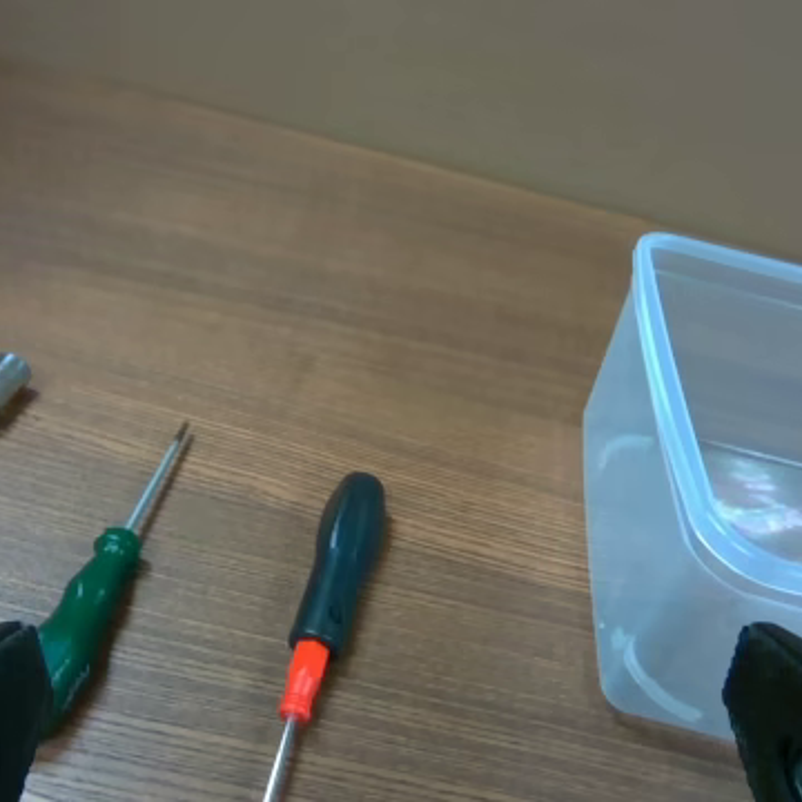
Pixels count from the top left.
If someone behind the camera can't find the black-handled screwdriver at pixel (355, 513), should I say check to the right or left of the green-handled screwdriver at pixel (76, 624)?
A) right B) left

A

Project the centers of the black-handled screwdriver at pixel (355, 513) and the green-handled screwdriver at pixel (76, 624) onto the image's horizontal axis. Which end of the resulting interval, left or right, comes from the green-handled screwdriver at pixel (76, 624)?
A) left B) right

A

